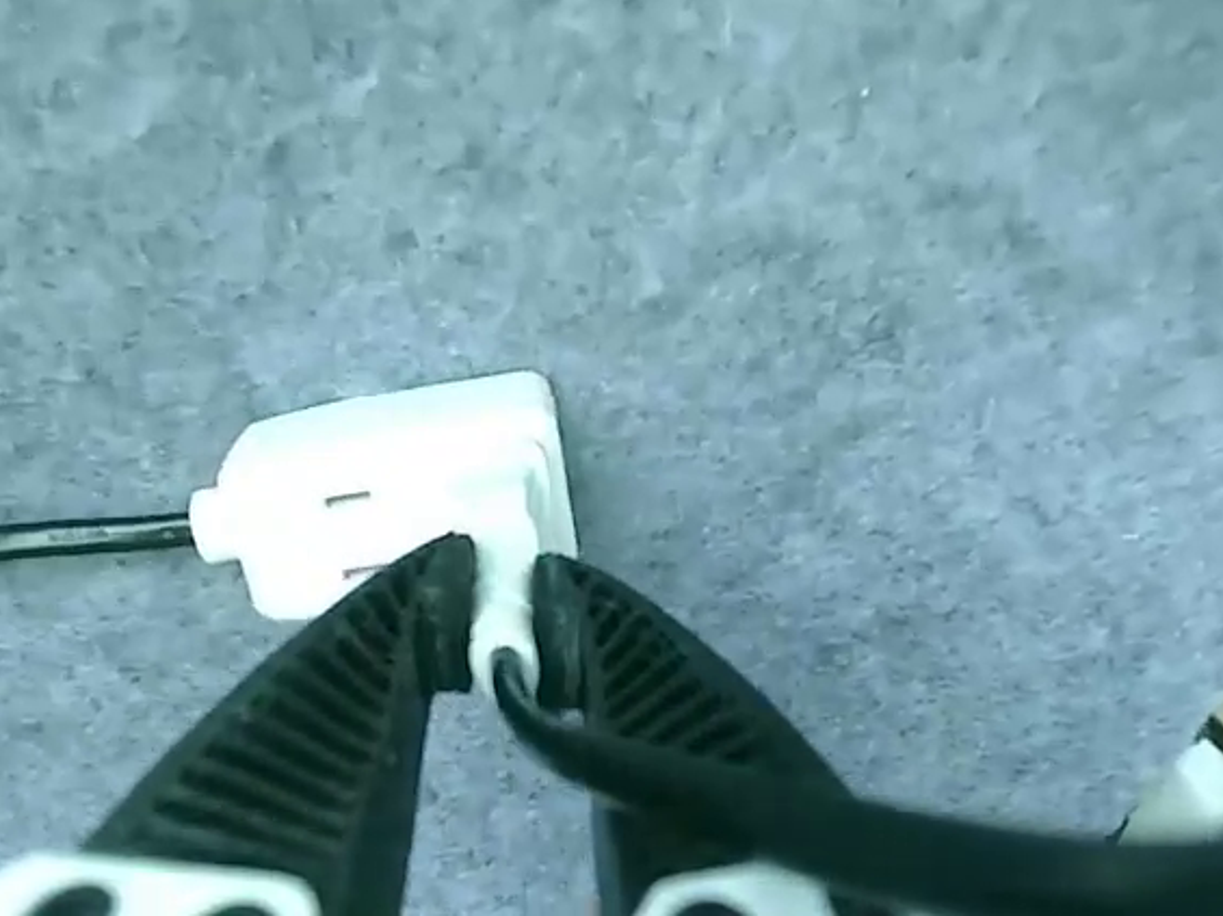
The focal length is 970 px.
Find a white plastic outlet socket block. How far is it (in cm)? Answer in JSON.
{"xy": [325, 492], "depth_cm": 13.4}
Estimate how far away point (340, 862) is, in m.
0.078
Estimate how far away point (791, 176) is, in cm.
13.7
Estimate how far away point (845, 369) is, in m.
0.152
